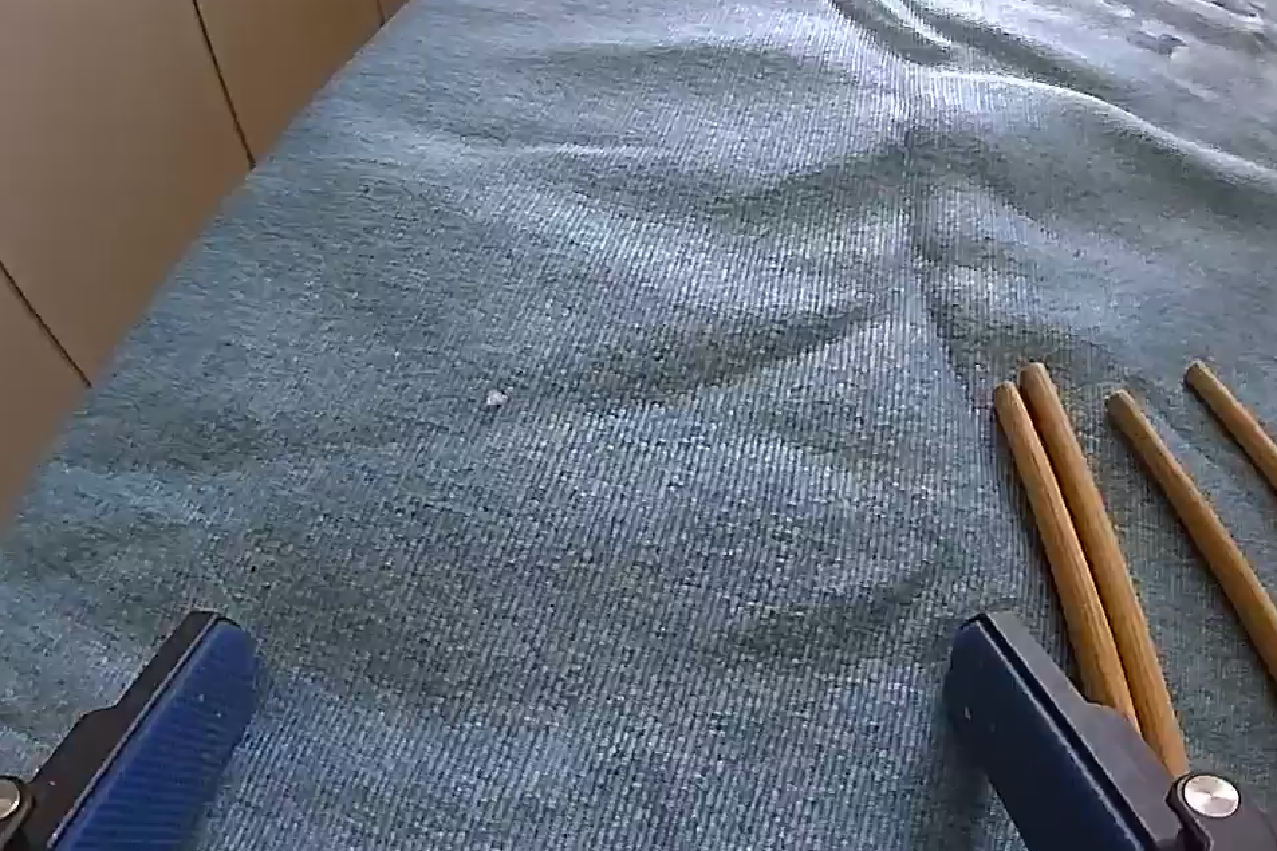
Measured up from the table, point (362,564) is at 0.0in.
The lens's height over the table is 4.4in.
